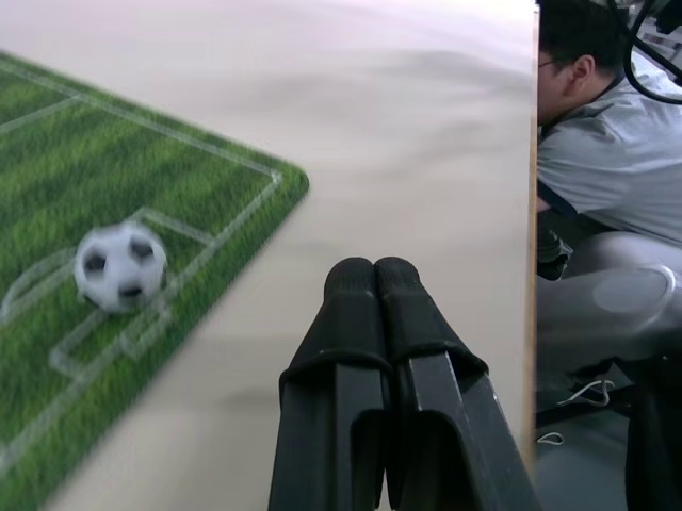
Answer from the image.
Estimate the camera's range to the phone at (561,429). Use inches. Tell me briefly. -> This image doesn't seem to have a phone in it.
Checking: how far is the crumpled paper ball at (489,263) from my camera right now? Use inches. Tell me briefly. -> The camera can't see the crumpled paper ball from here.
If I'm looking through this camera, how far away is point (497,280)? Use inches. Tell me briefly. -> Roughly 6.4 inches.
